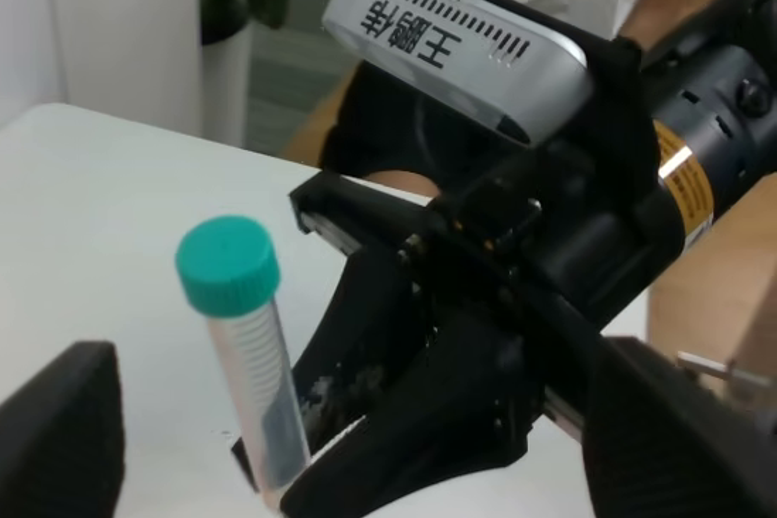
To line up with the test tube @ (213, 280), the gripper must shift left.
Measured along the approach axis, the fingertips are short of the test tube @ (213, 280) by 3.4 cm.
